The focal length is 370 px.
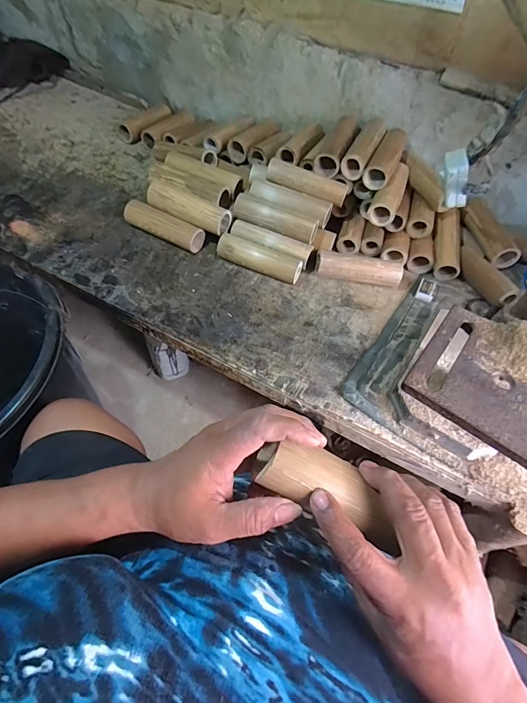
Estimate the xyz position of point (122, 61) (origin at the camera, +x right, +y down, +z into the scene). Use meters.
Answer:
(-0.429, -0.885, 1.128)

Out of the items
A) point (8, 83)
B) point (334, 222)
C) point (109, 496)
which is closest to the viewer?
point (109, 496)

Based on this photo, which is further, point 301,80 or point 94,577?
point 301,80

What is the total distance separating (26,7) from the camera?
1.171 metres

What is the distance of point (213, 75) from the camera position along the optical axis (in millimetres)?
1008

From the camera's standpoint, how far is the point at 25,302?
87.3 centimetres

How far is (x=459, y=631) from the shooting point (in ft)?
0.733

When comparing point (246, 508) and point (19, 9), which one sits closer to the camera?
point (246, 508)

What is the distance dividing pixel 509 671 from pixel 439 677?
5.0 centimetres

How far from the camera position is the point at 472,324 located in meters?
0.438

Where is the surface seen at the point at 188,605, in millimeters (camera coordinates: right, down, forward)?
(-51, 173, 250)

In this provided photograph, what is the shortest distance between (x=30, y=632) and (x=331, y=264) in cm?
71.4

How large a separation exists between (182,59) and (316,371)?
3.163ft

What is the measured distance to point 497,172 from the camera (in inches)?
32.98

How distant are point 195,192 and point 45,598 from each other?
2.533 ft

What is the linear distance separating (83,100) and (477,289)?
1.287 meters

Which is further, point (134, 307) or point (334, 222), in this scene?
point (334, 222)

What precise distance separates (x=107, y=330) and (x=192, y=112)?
29.88 inches

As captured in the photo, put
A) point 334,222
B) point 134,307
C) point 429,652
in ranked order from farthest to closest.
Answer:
point 334,222, point 134,307, point 429,652

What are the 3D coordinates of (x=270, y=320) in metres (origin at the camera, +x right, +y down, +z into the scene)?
(0.014, -0.061, 0.721)

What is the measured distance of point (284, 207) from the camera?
79.2 cm

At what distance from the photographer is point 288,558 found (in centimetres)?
29.7

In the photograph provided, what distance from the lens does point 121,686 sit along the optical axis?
0.590ft
